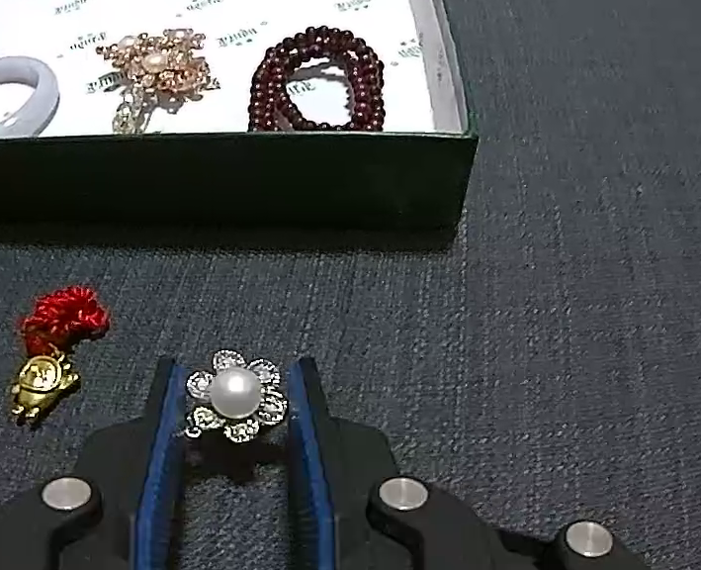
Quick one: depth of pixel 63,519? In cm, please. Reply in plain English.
The estimated depth of pixel 63,519 from the camera is 7.0 cm.
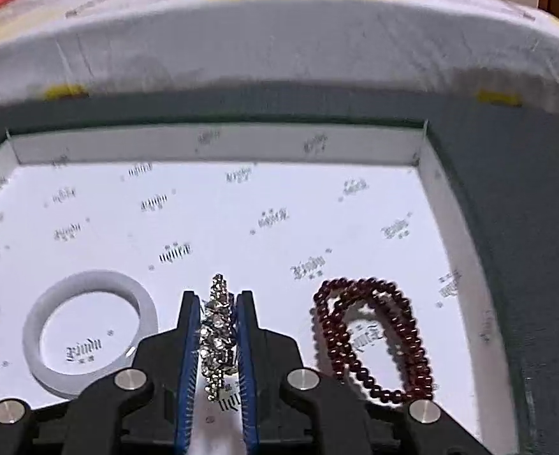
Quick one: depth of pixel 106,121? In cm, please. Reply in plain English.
The estimated depth of pixel 106,121 from the camera is 26.2 cm.
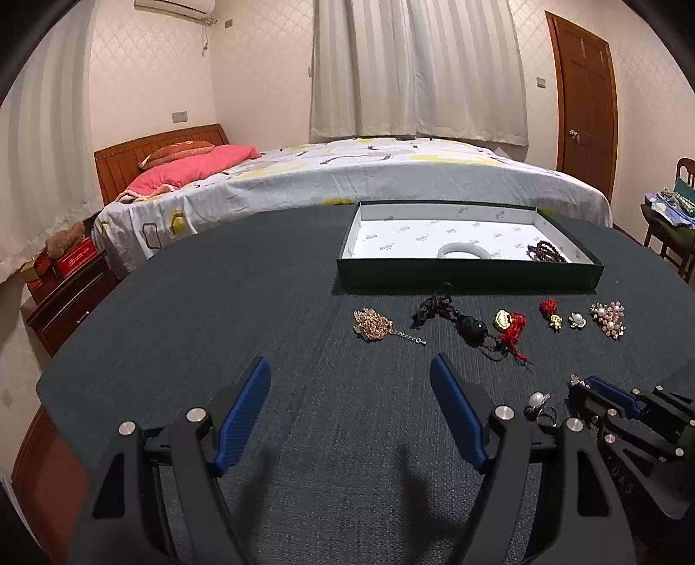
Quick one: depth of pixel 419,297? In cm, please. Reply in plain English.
The estimated depth of pixel 419,297 from the camera is 25.5 cm.
